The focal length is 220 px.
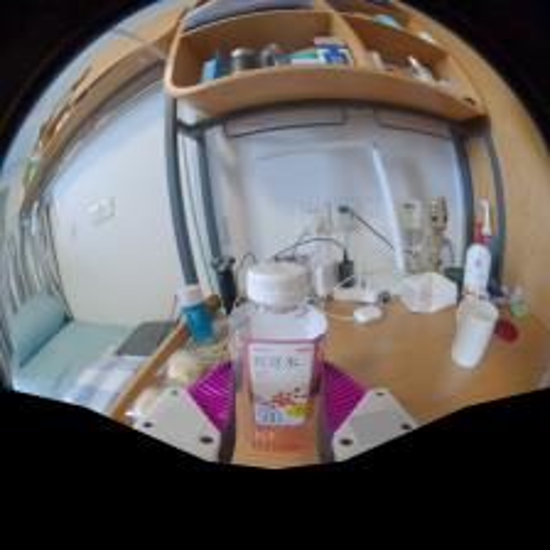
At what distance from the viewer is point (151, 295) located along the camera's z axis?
0.701m

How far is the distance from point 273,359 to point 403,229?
1.827 ft

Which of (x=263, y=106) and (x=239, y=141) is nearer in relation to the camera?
(x=263, y=106)

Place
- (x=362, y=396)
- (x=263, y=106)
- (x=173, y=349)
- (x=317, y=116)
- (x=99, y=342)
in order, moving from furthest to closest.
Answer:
(x=99, y=342), (x=317, y=116), (x=263, y=106), (x=173, y=349), (x=362, y=396)

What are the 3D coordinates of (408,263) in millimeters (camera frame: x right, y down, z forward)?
(378, -29, 525)

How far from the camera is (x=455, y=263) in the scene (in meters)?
0.548

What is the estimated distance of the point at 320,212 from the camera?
558 millimetres

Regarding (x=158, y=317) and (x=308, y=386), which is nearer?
(x=308, y=386)

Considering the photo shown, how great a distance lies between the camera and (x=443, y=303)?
36.4 cm

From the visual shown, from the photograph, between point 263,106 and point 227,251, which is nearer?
point 263,106

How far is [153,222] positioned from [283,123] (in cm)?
51.4

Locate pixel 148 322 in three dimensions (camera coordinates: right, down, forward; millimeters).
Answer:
(-468, 179, 678)

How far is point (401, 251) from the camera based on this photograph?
500mm

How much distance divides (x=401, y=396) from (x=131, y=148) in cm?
100.7

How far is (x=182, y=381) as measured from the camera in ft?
0.870

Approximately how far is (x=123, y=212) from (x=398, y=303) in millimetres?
920

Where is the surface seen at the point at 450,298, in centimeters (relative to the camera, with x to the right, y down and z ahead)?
(39.1, 5.4, 35.5)

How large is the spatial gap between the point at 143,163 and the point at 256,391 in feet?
2.581

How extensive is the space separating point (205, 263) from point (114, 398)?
45.8 cm

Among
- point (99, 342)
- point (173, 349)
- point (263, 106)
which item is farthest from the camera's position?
point (99, 342)

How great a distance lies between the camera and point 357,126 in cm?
47.1

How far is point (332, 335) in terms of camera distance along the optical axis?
1.257ft

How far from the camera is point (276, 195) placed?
0.561m
